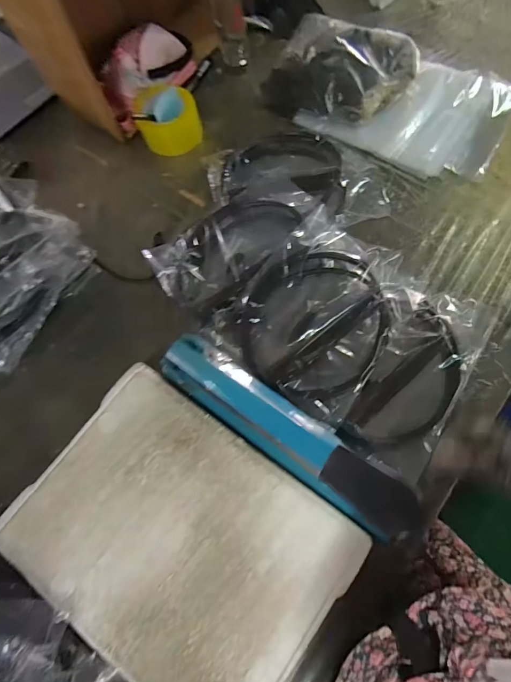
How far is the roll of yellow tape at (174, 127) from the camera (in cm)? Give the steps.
Edges: (168, 85), (168, 157)
True span ≈ 14.1 cm
Span in pixels = 157 - 85 = 72 px
Focal length ≈ 360 px
Depth = focal length · true span / span in pixels = 360 · 14.1 / 72 = 70.5 cm
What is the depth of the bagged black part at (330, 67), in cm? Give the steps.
Edges: (272, 68), (418, 67)
True span ≈ 29.0 cm
Span in pixels = √((418 - 272)² + (68 - 67)²) = 146 px
Depth = focal length · true span / span in pixels = 360 · 29.0 / 146 = 71.5 cm
